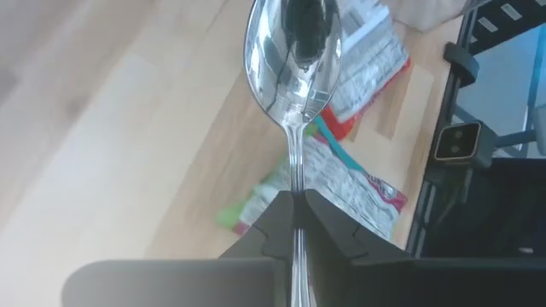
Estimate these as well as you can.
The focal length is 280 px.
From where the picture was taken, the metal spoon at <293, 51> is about 10.5 centimeters away.
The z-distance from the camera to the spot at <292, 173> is 10.9 centimeters.
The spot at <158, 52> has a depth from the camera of 23.2 centimeters.
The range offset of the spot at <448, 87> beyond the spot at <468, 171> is 7.3 centimeters.
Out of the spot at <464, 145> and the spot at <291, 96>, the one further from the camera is the spot at <464, 145>.
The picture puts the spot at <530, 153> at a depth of 179.8 centimeters.
